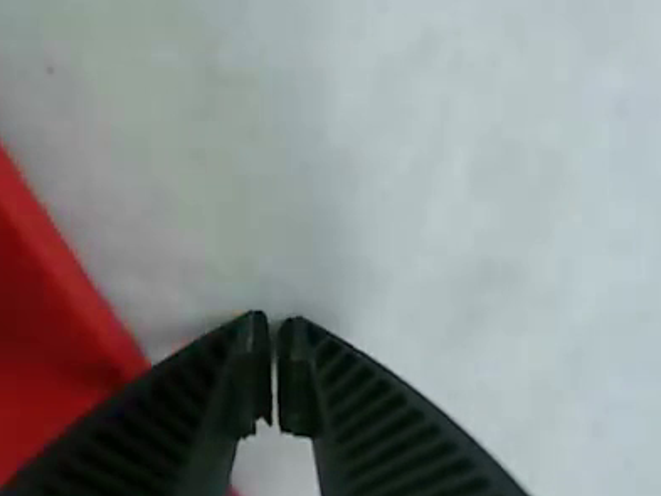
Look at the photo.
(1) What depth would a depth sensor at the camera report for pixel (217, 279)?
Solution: 12 cm
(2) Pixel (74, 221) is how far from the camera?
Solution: 11 cm
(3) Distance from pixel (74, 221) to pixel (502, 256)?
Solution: 7 cm
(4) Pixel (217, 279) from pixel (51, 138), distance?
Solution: 3 cm
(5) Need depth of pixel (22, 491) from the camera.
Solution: 9 cm
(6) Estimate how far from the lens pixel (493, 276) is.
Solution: 12 cm
